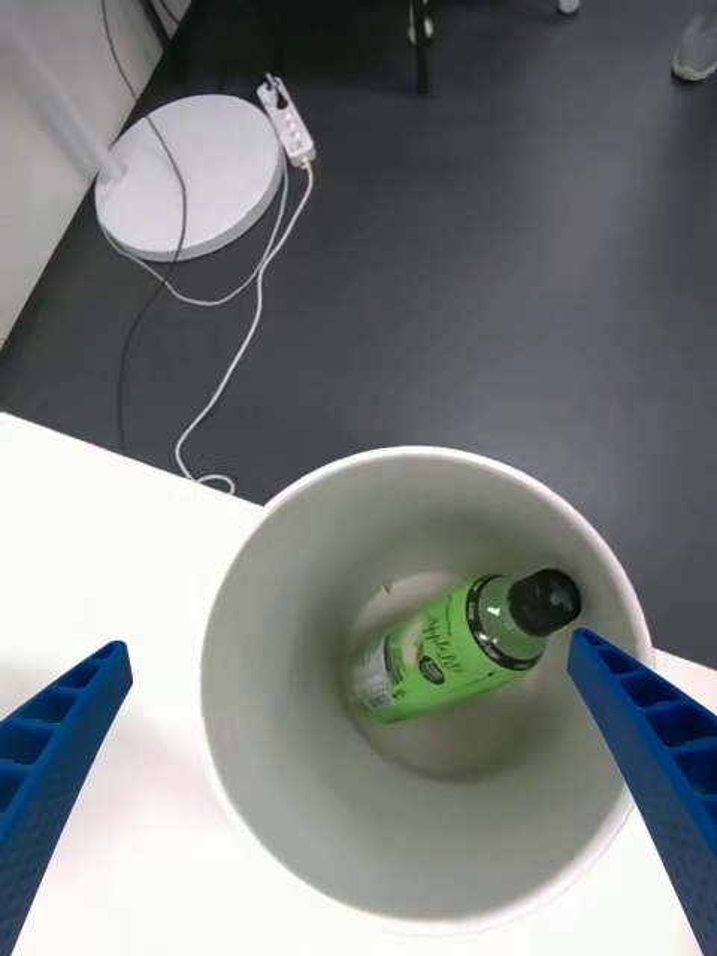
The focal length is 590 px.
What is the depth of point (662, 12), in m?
1.565
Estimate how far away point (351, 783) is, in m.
0.370
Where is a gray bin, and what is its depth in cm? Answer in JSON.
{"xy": [253, 747], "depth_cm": 30.3}
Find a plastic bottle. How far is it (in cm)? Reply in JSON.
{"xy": [447, 652], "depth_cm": 32.9}
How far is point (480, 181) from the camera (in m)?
1.493
